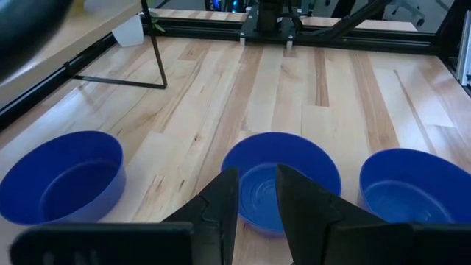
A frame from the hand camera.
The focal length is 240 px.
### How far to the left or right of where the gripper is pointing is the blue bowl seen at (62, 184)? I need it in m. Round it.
0.23 m left

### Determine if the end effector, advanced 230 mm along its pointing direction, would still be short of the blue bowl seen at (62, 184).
no

